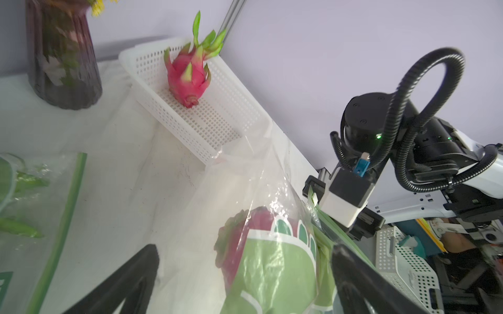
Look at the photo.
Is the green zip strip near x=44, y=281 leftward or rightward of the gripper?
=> left
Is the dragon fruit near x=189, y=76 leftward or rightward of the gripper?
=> left
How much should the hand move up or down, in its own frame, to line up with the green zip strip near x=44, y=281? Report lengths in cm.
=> down: 14.8 cm
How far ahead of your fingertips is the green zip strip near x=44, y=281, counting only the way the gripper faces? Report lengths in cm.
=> around 6.9 cm
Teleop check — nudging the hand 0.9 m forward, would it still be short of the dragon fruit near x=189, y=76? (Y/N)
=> N
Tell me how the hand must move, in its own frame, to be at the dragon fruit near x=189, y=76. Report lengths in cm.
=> left: 14.5 cm, up: 5.3 cm, forward: 41.4 cm
